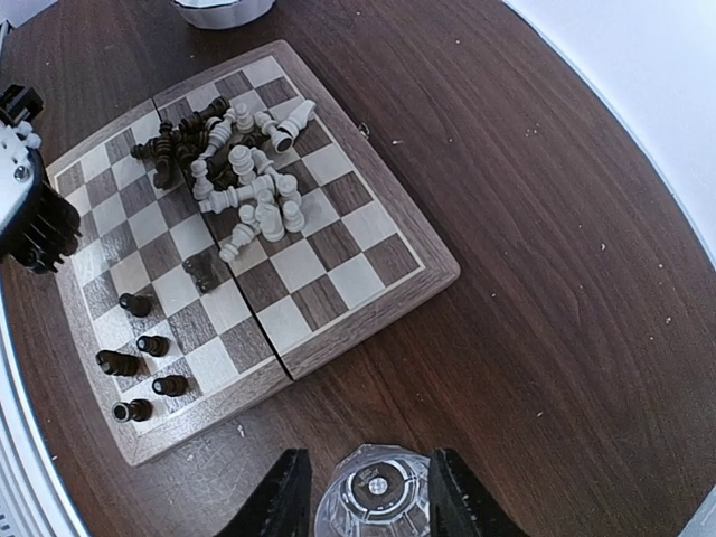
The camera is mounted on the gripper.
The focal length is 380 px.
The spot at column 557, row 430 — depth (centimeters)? about 26.7 centimeters
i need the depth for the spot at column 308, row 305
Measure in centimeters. about 25.7 centimeters
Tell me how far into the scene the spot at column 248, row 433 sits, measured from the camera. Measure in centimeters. about 25.1 centimeters
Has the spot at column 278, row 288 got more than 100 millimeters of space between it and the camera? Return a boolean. true
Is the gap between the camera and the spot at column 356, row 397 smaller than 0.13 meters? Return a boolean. false
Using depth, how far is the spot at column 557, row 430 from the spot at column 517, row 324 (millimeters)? about 98 millimeters
